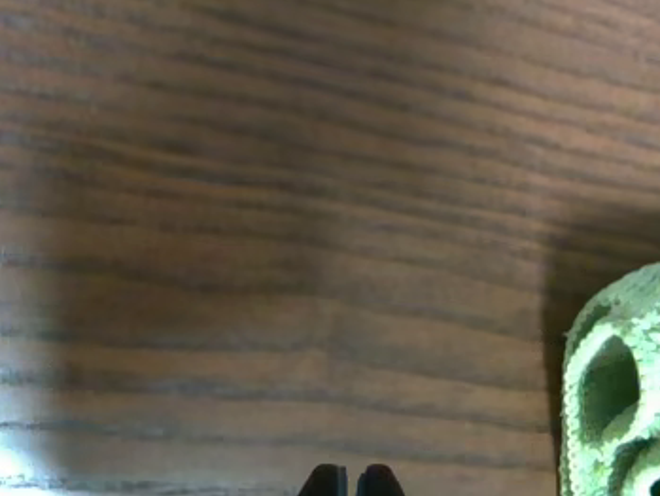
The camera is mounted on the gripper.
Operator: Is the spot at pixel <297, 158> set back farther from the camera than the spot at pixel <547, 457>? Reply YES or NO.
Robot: NO.
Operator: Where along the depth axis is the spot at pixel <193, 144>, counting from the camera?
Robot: 12 centimeters.
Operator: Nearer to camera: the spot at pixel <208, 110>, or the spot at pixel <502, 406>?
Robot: The spot at pixel <208, 110>.
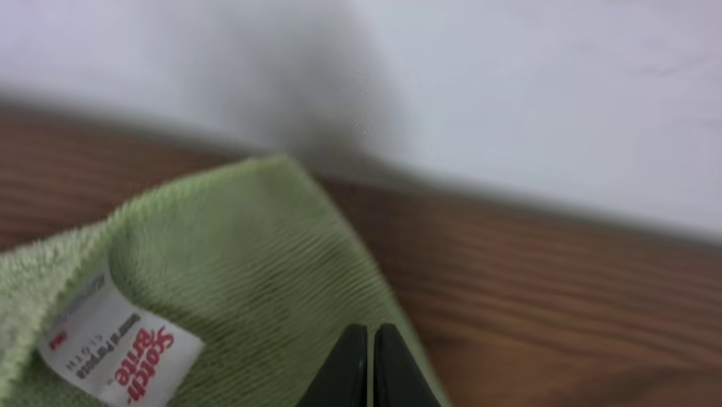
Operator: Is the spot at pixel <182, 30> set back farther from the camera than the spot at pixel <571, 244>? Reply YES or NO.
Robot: NO.
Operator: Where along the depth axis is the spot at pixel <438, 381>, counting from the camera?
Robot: 16 centimeters.
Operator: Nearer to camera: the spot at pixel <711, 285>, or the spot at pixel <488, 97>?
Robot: The spot at pixel <488, 97>.
